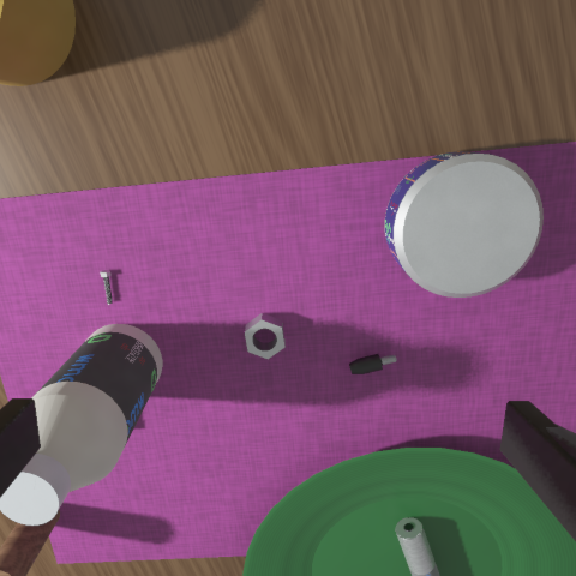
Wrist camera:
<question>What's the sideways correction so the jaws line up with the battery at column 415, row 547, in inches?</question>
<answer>4.5in to the right</answer>
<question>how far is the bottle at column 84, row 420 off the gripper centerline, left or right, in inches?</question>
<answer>3.7in to the left</answer>
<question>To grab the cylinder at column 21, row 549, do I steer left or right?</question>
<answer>left</answer>
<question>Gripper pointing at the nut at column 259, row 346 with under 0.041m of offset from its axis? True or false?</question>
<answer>false</answer>
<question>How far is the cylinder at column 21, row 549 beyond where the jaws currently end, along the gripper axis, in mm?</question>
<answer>approx. 191mm</answer>
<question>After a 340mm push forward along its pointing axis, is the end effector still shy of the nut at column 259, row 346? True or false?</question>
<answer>false</answer>
